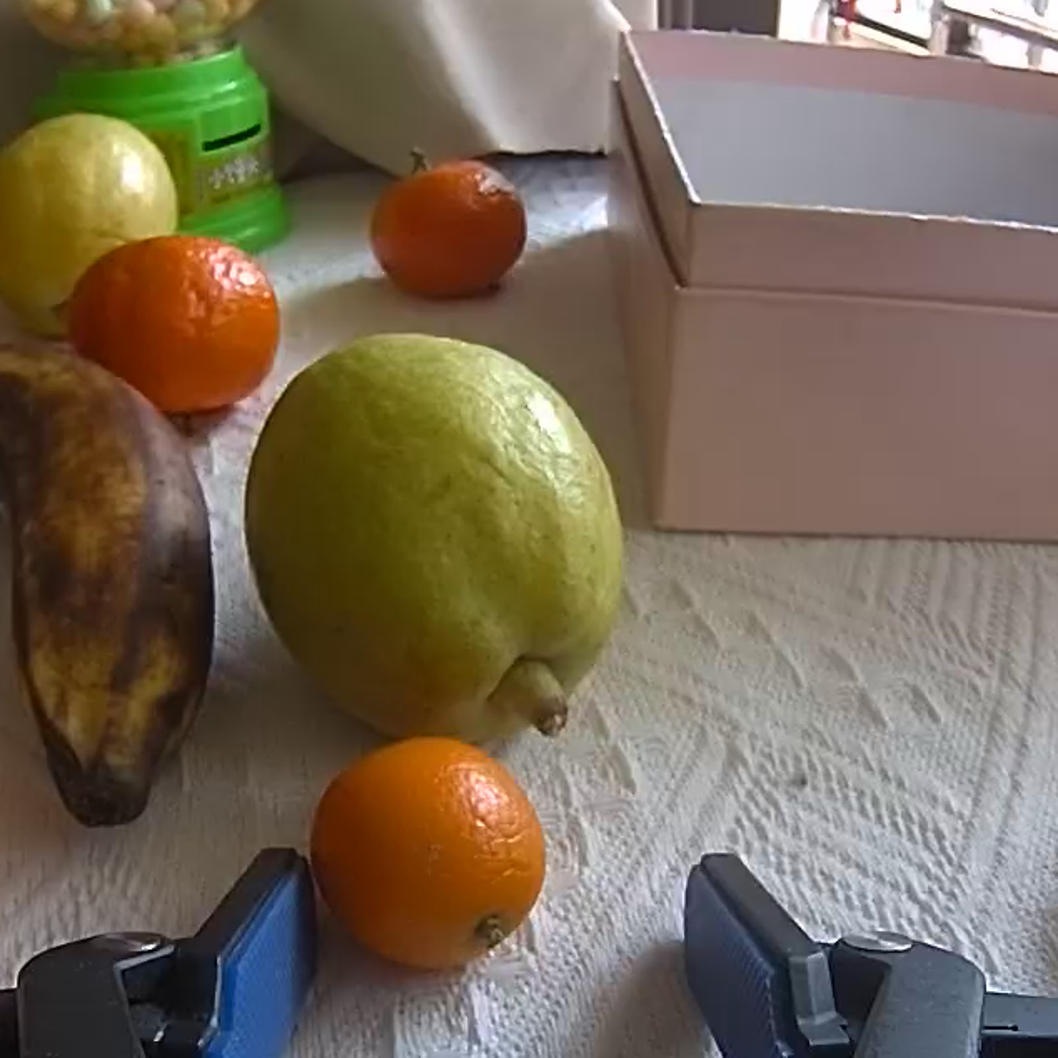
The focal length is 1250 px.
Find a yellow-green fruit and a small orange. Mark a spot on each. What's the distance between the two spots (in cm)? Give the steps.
Yellow-green fruit: pixel (72, 212), depth ~ 30.7 cm
Small orange: pixel (431, 855), depth ~ 15.0 cm
Offset across the image ~ 16.7 cm
Depth offset = 30.7 - 15.0 = 15.7 cm
Distance = sqrt(offset across the image**2 + depth offset**2) = sqrt(16.7**2 + 15.7**2) = 22.9 cm
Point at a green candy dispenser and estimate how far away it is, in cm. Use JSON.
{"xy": [156, 25], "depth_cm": 34.2}
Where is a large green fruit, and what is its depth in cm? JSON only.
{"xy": [434, 534], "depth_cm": 16.9}
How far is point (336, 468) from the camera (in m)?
0.175
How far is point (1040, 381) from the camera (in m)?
0.225
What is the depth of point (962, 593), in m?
0.232
